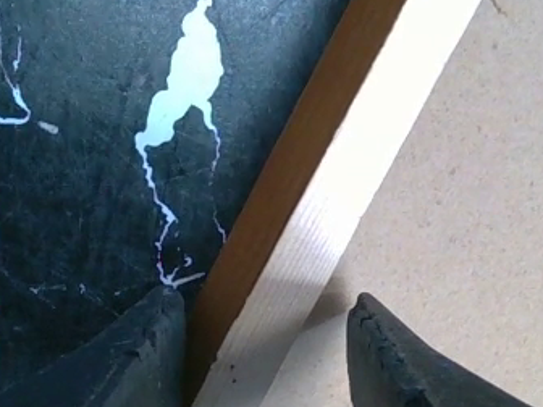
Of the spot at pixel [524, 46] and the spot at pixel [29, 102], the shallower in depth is the spot at pixel [29, 102].
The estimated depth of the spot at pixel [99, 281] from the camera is 14 centimetres.
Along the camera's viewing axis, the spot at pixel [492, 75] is 15 centimetres out.
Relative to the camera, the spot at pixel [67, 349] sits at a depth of 14 centimetres.
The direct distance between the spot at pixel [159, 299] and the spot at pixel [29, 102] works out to 4 centimetres.
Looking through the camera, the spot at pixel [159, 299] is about 14 centimetres away.
